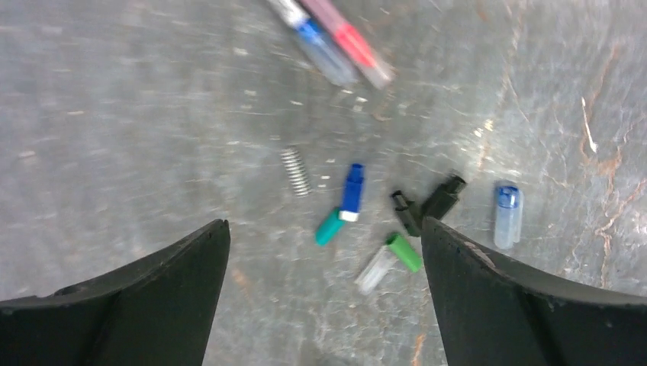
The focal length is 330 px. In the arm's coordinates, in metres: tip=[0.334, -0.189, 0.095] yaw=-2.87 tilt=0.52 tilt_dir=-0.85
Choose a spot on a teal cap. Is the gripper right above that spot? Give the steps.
Teal cap: pixel (333, 223)
Where the gripper would land: (355, 162)
Gap right in the image: about -0.014 m
Gap up in the image: about -0.047 m
Image right, in the arm's axes = (cos(yaw), sin(yaw)) = (cos(-2.87), sin(-2.87)) = (-0.963, -0.268)
Image up, in the arm's axes = (-sin(yaw), cos(yaw)) = (0.268, -0.963)
Move = gap right * image right + gap up * image up = -0.014 * (-0.963, -0.268) + (-0.047) * (0.268, -0.963) = (0.001, 0.049) m
Target = tip + move = (0.334, -0.189) + (0.001, 0.049) = (0.335, -0.140) m
Length of the move = sqrt(0.001^2 + 0.049^2) = 0.049 m
Lined up (within 0.02 m)? 0.049 >= 0.02, so no
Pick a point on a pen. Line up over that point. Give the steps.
Pen: pixel (320, 49)
Where the gripper would land: (355, 162)
Gap right in the image: about -0.022 m
Gap up in the image: about 0.071 m
Image right, in the arm's axes = (cos(yaw), sin(yaw)) = (cos(-2.87), sin(-2.87)) = (-0.963, -0.268)
Image up, in the arm's axes = (-sin(yaw), cos(yaw)) = (0.268, -0.963)
Move = gap right * image right + gap up * image up = -0.022 * (-0.963, -0.268) + 0.071 * (0.268, -0.963) = (0.040, -0.062) m
Target = tip + move = (0.334, -0.189) + (0.040, -0.062) = (0.374, -0.251) m
Length of the move = sqrt(0.040^2 + (-0.062)^2) = 0.074 m
Lined up before moving (within 0.02 m)? 0.074 >= 0.02, so no
